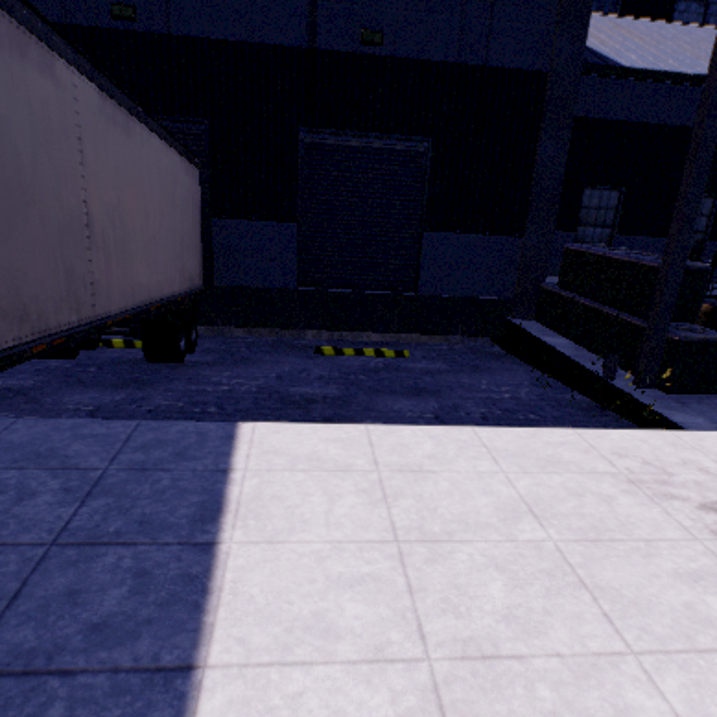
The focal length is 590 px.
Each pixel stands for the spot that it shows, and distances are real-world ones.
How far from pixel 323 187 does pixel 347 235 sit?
1.19 metres

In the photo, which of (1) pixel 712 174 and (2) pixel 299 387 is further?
(1) pixel 712 174

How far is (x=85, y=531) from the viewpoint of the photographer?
14.1 ft

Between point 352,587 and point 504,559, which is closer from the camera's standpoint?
point 352,587

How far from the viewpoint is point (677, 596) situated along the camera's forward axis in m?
3.83

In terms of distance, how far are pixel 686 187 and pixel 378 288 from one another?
299 inches

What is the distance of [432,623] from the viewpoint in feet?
11.3

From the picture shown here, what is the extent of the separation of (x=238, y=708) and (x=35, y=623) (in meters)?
1.41

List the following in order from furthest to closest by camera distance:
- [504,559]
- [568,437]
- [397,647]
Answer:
[568,437], [504,559], [397,647]

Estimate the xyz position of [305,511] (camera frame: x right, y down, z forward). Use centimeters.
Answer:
(-44, 128, 474)

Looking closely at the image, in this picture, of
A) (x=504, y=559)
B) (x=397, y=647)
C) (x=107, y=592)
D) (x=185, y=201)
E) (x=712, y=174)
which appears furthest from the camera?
(x=712, y=174)

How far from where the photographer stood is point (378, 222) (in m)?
14.8

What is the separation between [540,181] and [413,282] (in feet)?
12.3

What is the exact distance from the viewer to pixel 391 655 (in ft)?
10.4

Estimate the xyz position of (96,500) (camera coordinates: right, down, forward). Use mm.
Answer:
(-2131, 1184, 4761)

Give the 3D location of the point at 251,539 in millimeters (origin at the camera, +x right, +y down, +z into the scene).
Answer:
(-798, 1373, 4299)

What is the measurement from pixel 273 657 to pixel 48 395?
7490 mm

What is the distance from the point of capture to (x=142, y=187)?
29.7ft

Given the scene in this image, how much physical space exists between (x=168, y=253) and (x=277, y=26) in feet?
19.7

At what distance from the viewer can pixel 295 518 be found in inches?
182

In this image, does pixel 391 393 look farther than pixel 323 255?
No

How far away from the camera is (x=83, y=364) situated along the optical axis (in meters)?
11.5

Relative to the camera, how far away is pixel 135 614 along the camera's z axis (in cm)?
343
